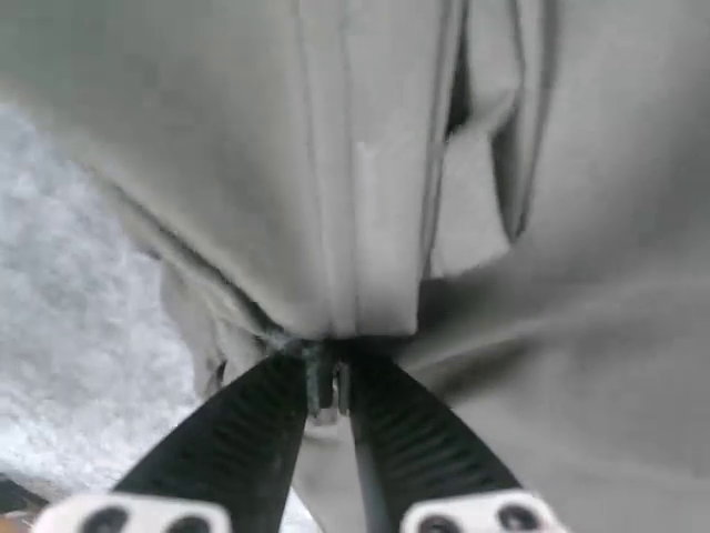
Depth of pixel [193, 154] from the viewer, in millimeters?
91 millimetres

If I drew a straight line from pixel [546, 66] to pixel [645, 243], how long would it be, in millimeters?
42 millimetres

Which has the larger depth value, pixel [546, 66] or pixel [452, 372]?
pixel [452, 372]

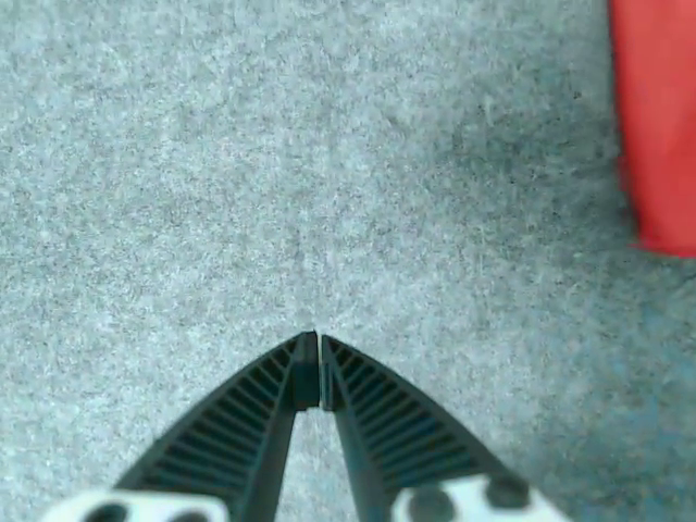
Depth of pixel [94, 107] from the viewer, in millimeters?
256 millimetres

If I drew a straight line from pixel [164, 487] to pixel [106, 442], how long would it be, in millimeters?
224 millimetres

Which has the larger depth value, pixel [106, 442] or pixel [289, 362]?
pixel [106, 442]

